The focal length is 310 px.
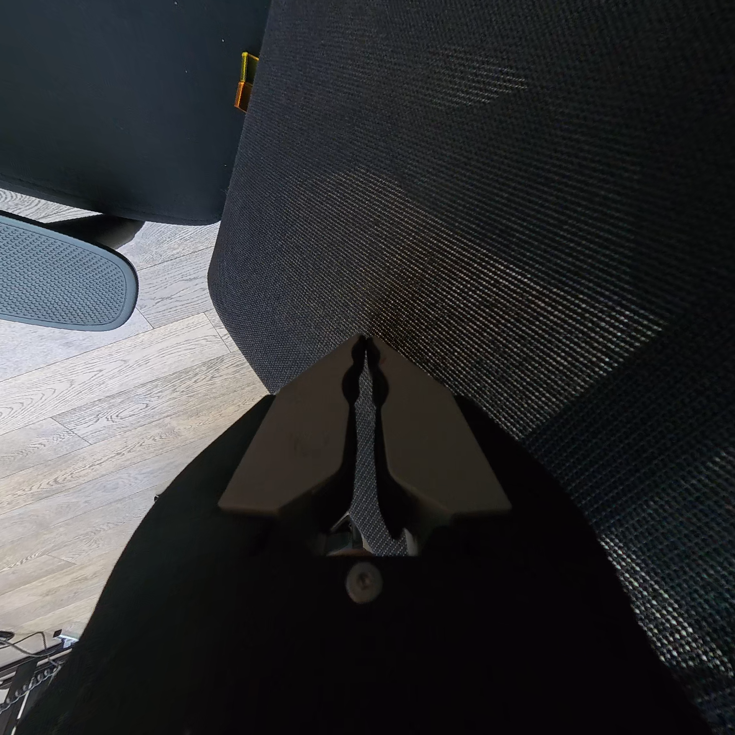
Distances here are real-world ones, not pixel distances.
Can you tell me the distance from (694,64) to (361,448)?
168mm

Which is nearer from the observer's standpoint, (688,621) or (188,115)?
(688,621)

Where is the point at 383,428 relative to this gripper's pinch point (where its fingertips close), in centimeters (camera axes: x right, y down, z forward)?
(0.5, 3.2, -6.7)

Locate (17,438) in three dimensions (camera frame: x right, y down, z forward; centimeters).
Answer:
(-114.5, 23.3, 100.7)

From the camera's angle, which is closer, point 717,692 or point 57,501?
point 717,692

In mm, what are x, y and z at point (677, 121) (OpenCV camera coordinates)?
(85, -67, 84)

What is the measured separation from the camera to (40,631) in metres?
1.777

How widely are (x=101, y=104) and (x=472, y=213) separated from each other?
1.418 feet

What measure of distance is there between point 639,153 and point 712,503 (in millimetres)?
97

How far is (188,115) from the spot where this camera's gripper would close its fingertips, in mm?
396

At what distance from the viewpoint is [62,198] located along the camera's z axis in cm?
34.4

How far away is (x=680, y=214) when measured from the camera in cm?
8.4

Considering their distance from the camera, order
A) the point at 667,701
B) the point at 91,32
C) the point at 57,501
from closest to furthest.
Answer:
the point at 667,701
the point at 91,32
the point at 57,501

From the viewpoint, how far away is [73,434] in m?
1.060

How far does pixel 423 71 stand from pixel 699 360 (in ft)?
0.484

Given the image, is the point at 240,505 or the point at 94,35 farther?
the point at 94,35

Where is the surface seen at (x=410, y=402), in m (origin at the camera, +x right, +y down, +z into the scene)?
(0.013, 0.011, 0.093)

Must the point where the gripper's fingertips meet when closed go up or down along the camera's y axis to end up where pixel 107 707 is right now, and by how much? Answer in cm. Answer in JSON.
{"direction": "down", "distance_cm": 5.7}

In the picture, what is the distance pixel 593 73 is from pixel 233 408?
128.2 centimetres

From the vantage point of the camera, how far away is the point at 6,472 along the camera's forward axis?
3.525 ft

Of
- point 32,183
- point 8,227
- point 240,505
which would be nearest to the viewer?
point 240,505

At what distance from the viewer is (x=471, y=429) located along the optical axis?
0.084m

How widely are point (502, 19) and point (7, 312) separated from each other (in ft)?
1.337

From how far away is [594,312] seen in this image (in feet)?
0.325

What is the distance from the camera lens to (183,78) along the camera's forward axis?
334mm

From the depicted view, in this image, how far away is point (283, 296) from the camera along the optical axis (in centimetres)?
20.1

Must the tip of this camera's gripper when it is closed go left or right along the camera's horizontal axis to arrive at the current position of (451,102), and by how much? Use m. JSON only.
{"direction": "right", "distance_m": 0.034}
